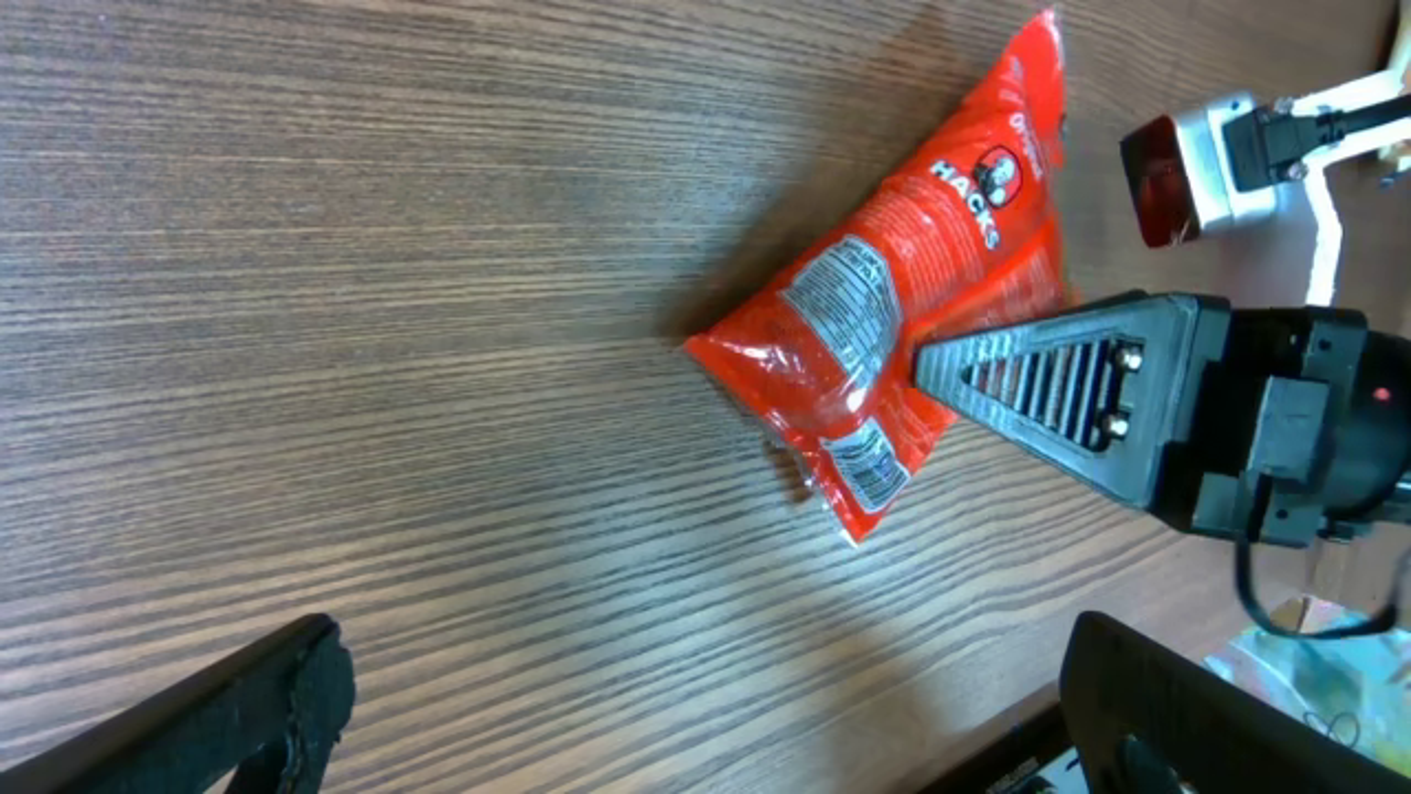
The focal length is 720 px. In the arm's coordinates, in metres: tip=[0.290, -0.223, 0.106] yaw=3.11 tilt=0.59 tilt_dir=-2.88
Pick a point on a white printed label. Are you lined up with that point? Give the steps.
White printed label: pixel (841, 294)
Going straight down, the gripper lands at: (462, 414)
Gap right in the image: about 0.107 m
Gap up in the image: about 0.027 m
Image right, in the arm's axes = (cos(yaw), sin(yaw)) = (cos(3.11), sin(3.11)) = (-1.000, 0.032)
Image up, in the arm's axes = (-sin(yaw), cos(yaw)) = (-0.032, -1.000)
Move = gap right * image right + gap up * image up = 0.107 * (-1.000, 0.032) + 0.027 * (-0.032, -1.000) = (-0.108, -0.024) m
New position = tip + move = (0.290, -0.223) + (-0.108, -0.024) = (0.182, -0.247) m
Distance to move = sqrt((-0.108)^2 + (-0.024)^2) = 0.111 m
Lined up (within 0.02 m)? 0.111 >= 0.02, so no
